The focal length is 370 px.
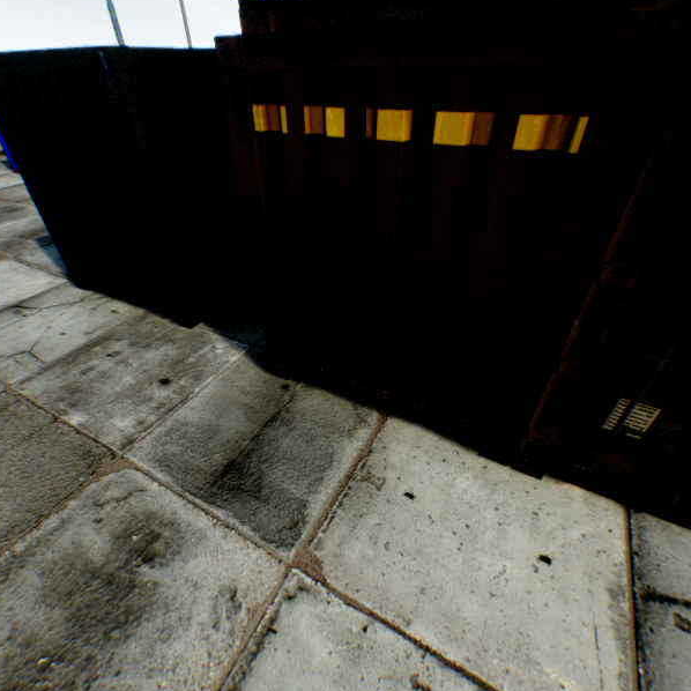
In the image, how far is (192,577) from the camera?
2.58 metres

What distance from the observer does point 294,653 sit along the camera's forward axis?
7.38 feet

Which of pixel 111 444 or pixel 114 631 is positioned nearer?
pixel 114 631

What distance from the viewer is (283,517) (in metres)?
2.92

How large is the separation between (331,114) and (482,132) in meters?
0.96

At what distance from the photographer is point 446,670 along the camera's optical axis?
86.2 inches

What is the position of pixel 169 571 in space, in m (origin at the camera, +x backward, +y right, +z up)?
(-2.61, -1.25, -1.61)

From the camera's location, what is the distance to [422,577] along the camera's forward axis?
2.58m

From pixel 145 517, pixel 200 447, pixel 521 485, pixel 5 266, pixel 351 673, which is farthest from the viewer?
pixel 5 266

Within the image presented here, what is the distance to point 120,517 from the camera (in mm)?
2923

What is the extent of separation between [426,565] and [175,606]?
173 centimetres

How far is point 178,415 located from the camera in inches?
149

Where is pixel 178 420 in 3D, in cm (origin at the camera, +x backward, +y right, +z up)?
(-372, -170, -76)

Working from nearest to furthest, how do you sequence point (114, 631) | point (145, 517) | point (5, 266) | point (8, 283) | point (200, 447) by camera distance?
point (114, 631) → point (145, 517) → point (200, 447) → point (8, 283) → point (5, 266)

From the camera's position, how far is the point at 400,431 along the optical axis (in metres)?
3.60

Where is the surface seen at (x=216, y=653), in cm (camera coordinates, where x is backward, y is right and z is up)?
(-225, -79, -188)

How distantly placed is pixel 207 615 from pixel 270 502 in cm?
83

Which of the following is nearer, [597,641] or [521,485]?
[597,641]

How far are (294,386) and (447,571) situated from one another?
2269mm

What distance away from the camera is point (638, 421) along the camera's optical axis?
2558 millimetres

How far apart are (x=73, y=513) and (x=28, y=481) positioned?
0.64m

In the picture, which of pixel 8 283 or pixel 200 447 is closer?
pixel 200 447

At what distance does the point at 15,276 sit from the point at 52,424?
4.31 metres
